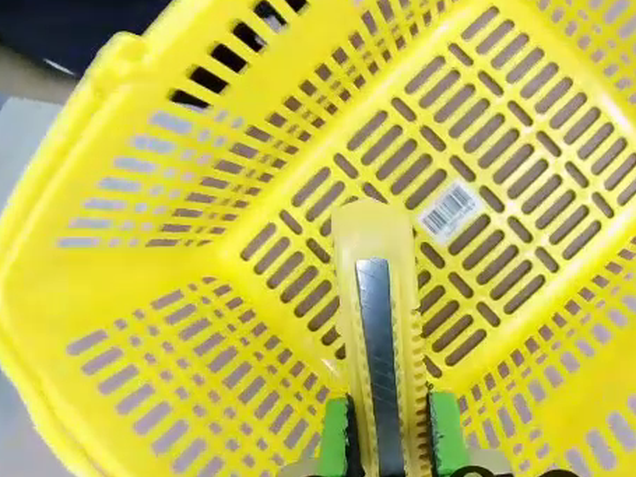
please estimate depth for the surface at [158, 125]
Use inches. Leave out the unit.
8.2
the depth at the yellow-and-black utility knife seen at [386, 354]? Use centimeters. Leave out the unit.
13.0
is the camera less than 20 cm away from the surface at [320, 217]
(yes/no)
No
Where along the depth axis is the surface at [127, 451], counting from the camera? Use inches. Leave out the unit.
7.7
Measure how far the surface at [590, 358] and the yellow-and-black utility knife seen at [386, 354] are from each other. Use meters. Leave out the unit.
0.161
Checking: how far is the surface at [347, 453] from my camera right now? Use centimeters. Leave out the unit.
11.8
